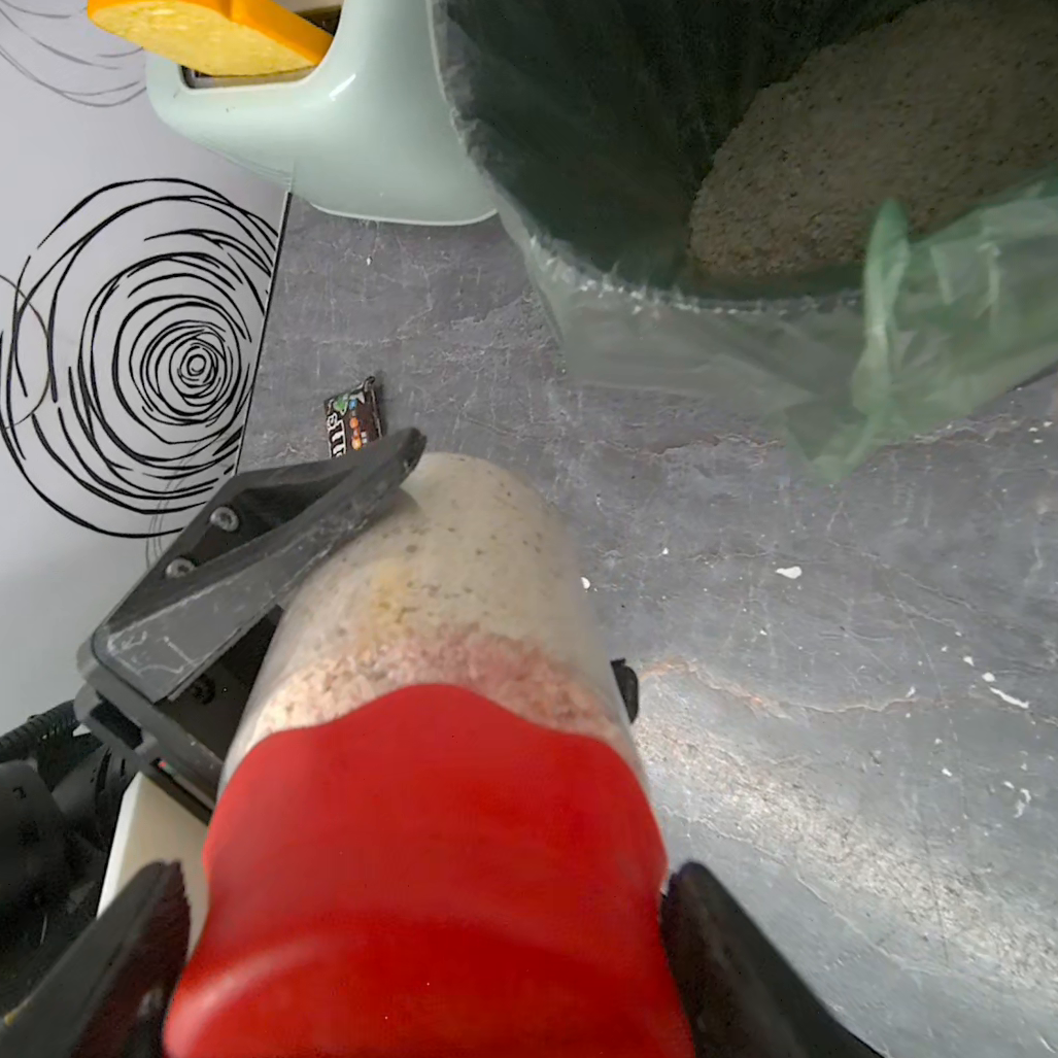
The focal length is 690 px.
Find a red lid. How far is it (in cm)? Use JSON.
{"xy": [429, 975], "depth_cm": 6.9}
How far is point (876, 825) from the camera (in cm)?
33.2
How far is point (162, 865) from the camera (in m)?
0.091
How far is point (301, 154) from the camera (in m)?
0.409
